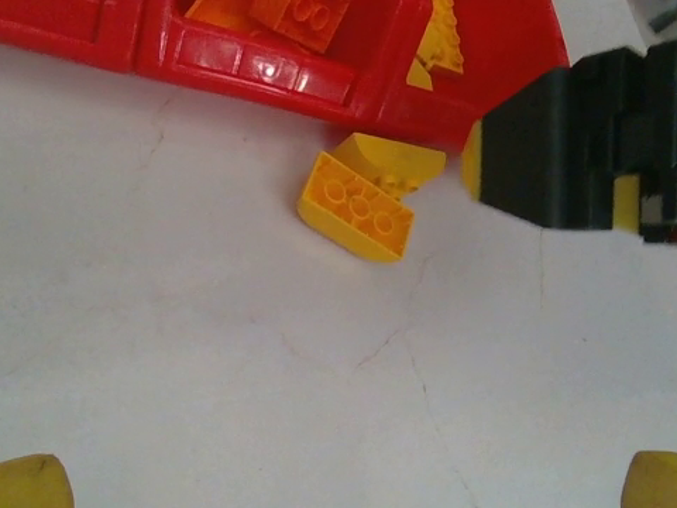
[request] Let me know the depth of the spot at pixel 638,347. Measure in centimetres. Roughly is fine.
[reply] 43
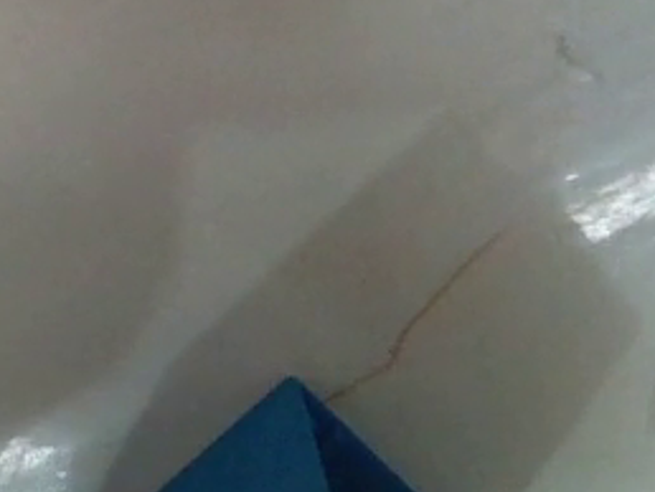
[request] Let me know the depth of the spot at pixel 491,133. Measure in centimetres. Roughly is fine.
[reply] 10
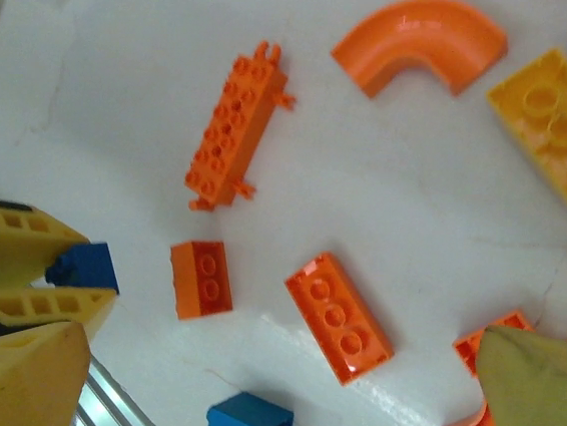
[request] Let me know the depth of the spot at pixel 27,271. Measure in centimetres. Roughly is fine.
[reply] 21
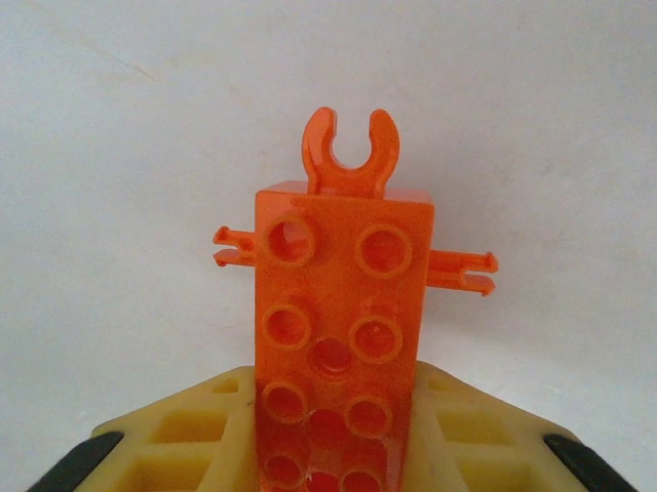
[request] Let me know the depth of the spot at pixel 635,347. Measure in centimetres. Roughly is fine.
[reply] 11
